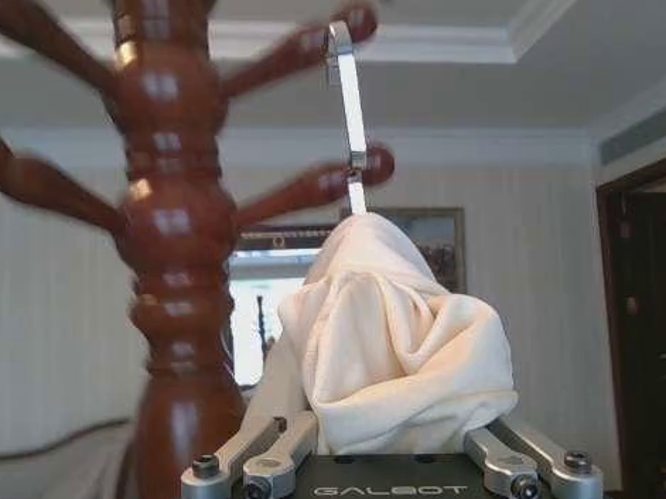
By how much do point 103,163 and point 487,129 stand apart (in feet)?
7.873

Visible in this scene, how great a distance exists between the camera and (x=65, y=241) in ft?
10.758

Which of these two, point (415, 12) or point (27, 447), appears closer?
point (415, 12)

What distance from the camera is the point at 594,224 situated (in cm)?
372.0

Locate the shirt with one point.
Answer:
[390,342]

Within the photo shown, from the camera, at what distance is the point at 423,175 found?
3609 millimetres

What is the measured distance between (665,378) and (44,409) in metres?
3.751

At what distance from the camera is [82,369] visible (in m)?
3.194

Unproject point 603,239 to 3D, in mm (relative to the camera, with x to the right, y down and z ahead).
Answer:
(1787, -65, 3646)

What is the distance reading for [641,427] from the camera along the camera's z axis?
11.150 feet

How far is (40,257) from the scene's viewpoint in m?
3.249

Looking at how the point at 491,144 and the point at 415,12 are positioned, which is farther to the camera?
the point at 491,144

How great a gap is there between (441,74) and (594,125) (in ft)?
4.715

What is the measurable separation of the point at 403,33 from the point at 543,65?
2.430 ft

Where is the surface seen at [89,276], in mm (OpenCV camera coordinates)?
(-1419, 159, 3270)

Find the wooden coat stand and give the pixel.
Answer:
(173, 257)

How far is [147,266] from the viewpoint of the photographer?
368 mm

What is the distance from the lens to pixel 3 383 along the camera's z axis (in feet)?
10.282

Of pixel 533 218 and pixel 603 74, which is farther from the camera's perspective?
pixel 533 218
